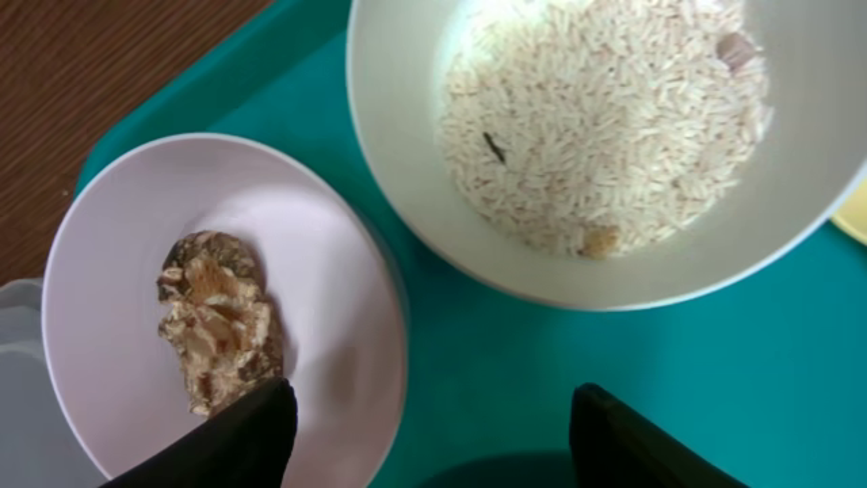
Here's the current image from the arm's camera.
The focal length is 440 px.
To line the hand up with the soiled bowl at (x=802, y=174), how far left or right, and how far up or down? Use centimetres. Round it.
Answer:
9 centimetres right / 4 centimetres up
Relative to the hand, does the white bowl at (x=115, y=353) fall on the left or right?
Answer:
left
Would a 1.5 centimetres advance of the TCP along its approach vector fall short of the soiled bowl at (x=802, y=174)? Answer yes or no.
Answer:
yes
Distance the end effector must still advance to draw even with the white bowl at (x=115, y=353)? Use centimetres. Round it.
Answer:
~5 centimetres
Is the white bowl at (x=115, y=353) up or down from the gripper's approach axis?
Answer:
down
